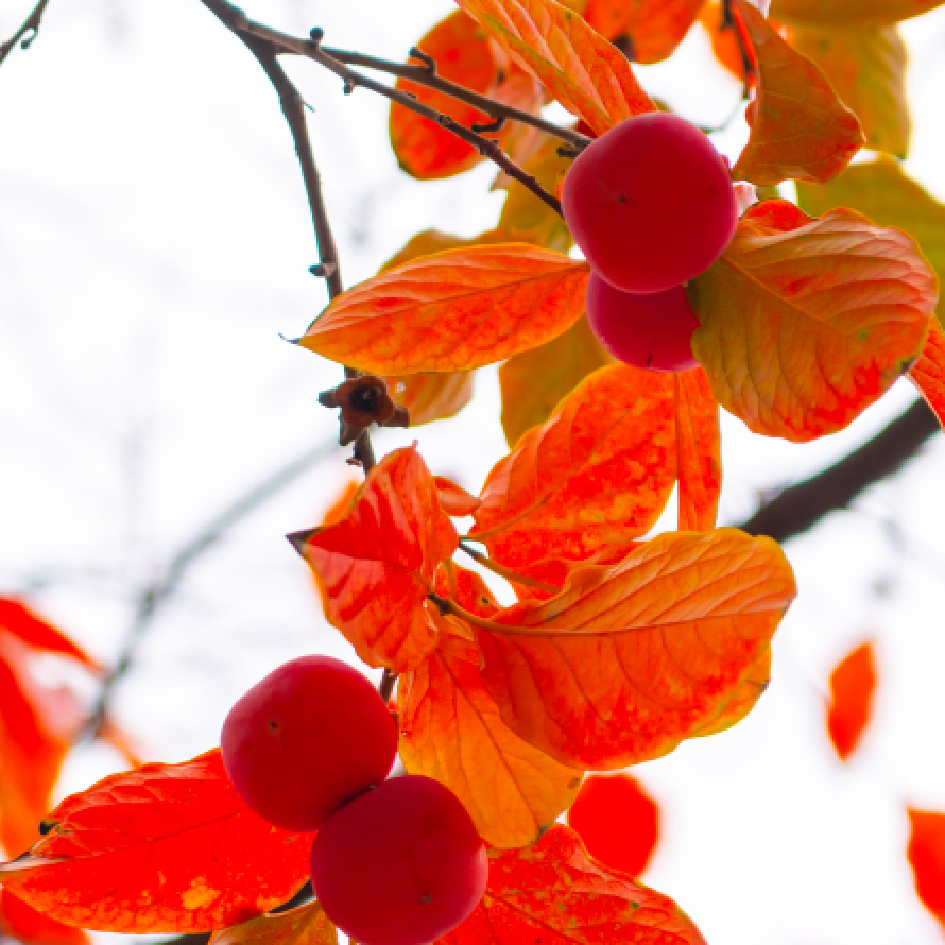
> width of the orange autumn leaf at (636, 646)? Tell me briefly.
The orange autumn leaf at (636, 646): about 36 millimeters.
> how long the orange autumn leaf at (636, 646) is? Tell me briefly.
It's about 61 millimeters long.
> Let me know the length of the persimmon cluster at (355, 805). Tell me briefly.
59 millimeters or so.
